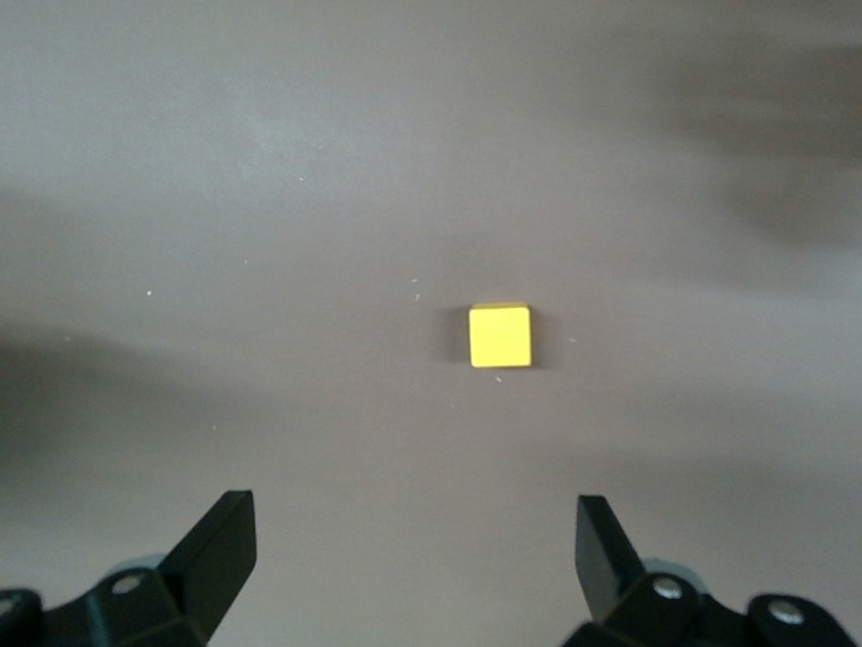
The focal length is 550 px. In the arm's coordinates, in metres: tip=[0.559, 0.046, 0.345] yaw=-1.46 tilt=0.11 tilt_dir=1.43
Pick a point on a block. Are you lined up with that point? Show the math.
Block: at (501, 338)
Going straight down, the gripper lands at: (478, 347)
Error right in the image ≈ 0.019 m
Error up in the image ≈ 0.008 m
Image right, in the arm's axes = (cos(yaw), sin(yaw)) = (cos(-1.46), sin(-1.46)) = (0.111, -0.994)
Image up, in the arm's axes = (-sin(yaw), cos(yaw)) = (0.994, 0.111)
Move = error right × image right + error up × image up = 0.019 × (0.111, -0.994) + 0.008 × (0.994, 0.111) = (0.010, -0.018) m
New position = tip + move = (0.559, 0.046) + (0.010, -0.018) = (0.569, 0.028) m
Length of the move = √(0.010² + (-0.018)²) = 0.021 m
Lined up (within 0.02 m)? 0.021 ≥ 0.02, so no
